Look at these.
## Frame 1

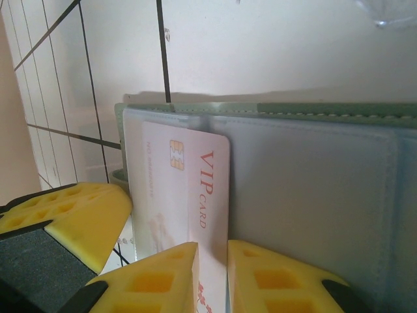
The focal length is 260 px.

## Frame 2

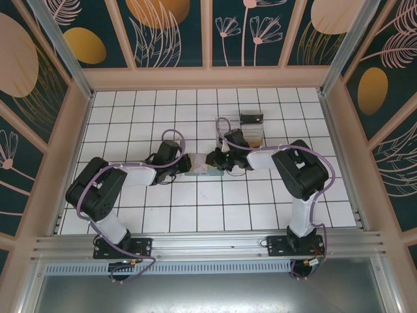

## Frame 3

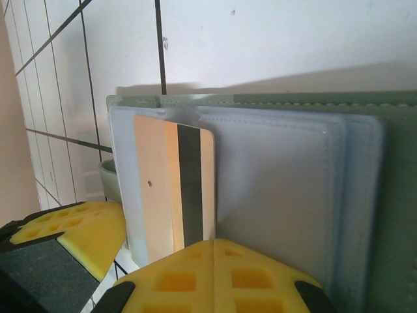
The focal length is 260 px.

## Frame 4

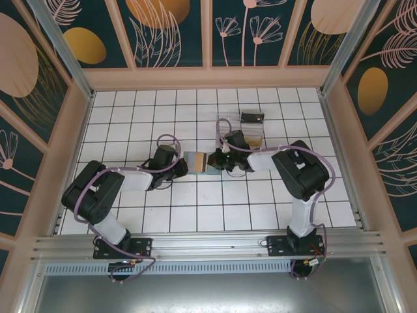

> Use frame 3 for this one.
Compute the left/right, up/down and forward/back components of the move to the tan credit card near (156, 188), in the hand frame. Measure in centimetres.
left by 2.5, up by 1.0, forward by 2.7
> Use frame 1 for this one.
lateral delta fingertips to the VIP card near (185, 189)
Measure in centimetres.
left by 1.1
